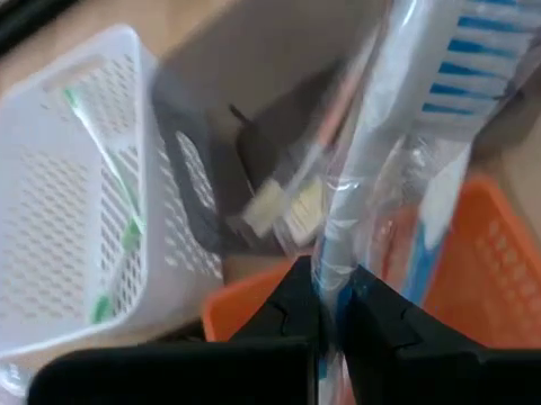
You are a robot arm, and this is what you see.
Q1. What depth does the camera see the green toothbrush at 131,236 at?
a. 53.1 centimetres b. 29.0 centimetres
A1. b.

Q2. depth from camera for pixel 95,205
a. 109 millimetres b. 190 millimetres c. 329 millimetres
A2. c.

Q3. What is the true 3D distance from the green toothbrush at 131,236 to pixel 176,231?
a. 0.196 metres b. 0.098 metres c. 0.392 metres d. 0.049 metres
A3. b.

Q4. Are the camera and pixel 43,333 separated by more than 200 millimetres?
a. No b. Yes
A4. b.

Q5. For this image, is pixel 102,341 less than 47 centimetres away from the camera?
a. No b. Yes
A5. b.

